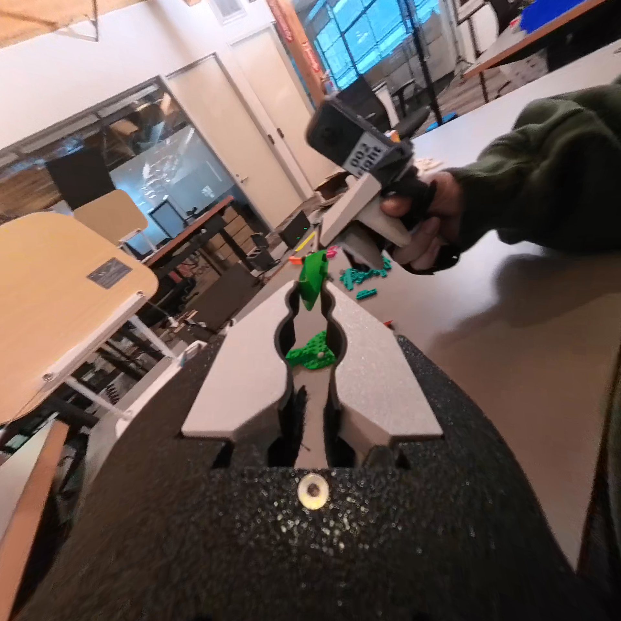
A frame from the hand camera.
**What distance is there between the green studded plate at (310, 356) and the wooden chair at (60, 302), in inches? A rough figure will do.**
17

**the depth at the green studded plate at (310, 356), in inches? A rough figure will do.**
13

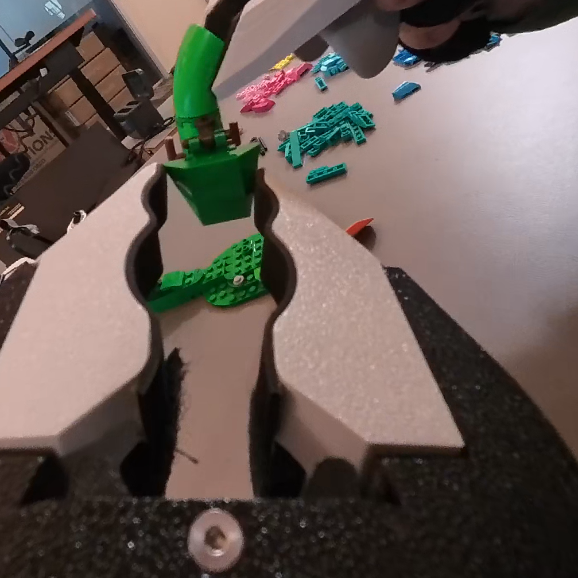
**What distance is there between the surface at (408, 2) and the curved green stem at (196, 79), in inches? A rough figure will do.**
3

**the depth at the surface at (494, 128), in inches? A rough figure will do.**
12

